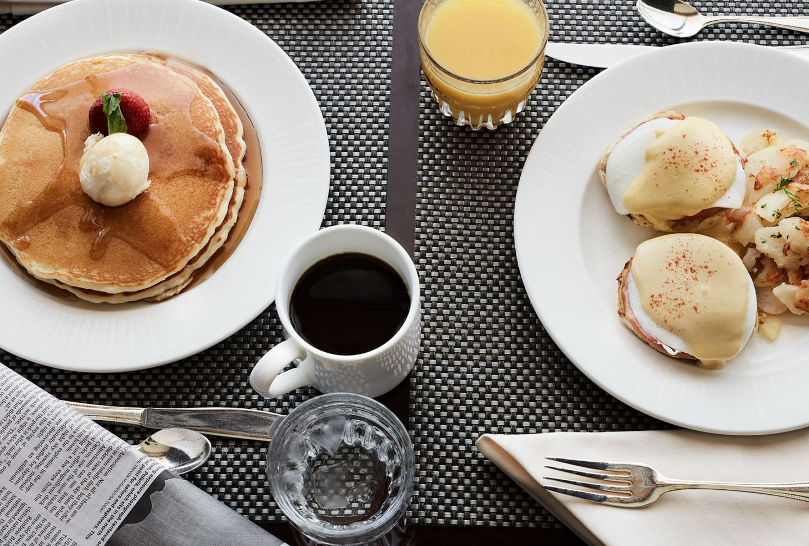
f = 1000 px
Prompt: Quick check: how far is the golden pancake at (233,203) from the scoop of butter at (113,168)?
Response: 89 mm

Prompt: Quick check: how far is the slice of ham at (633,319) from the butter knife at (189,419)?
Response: 301 mm

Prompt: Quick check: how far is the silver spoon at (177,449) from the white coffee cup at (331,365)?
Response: 135 mm

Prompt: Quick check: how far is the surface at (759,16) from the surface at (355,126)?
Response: 318 mm

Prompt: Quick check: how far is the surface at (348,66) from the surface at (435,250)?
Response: 161 mm

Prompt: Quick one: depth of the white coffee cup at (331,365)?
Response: 605 mm

